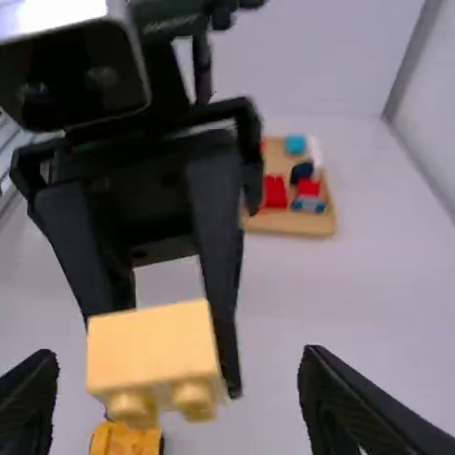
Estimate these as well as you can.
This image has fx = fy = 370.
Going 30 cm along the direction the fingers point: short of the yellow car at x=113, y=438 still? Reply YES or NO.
NO

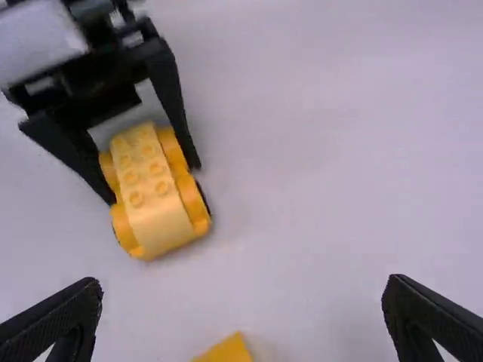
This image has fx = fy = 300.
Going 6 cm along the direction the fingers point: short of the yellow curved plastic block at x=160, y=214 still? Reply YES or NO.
YES

